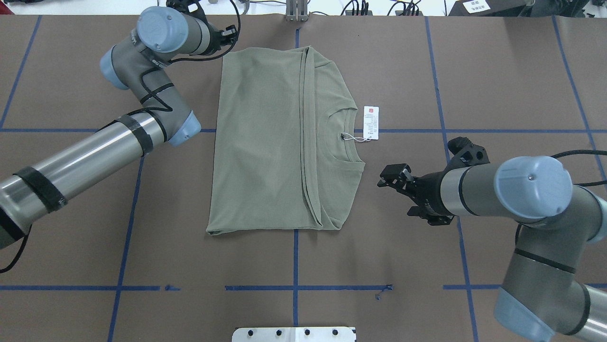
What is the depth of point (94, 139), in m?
0.566
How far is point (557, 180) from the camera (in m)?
0.392
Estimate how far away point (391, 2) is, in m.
1.196
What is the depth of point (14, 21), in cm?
102.4
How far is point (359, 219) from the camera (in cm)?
81.8
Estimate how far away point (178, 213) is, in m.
0.818
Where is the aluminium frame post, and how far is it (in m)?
(296, 10), 0.991 m
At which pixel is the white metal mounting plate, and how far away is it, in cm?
(321, 334), 70.8 cm
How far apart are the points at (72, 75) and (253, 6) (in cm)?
62.8
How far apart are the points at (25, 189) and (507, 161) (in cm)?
67.8
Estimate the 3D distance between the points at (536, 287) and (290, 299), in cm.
47.9
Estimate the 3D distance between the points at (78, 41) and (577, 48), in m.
1.514
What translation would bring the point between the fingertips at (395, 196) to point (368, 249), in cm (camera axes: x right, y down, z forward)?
-4.0, 13.1, 9.4
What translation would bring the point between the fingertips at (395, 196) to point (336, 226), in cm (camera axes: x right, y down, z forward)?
-11.5, 8.0, 10.1
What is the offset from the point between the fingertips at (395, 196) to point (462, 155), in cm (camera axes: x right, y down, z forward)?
7.5, -8.0, -13.6
